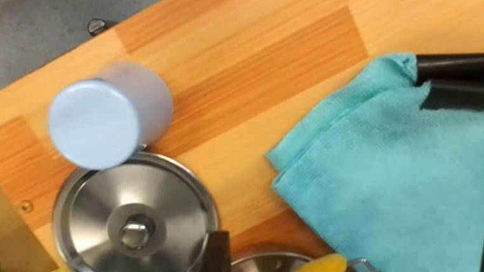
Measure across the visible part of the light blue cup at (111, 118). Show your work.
Real span ≈ 3.5 cm
Opposite edges: (91, 78), (130, 155)
Span in the image = √((130 − 91)² + (155 − 78)²) = 86 px
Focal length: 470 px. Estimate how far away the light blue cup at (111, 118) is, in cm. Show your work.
Distance from the camera = focal length × real span ÷ span in the image = 470 × 3.5 ÷ 86 = 19.1 cm
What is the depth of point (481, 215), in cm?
28.4
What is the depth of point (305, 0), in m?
0.249
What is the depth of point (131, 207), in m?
0.278
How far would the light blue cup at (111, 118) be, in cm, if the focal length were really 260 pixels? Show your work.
Distance from the camera = focal length × real span ÷ span in the image = 260 × 3.5 ÷ 86 = 10.6 cm
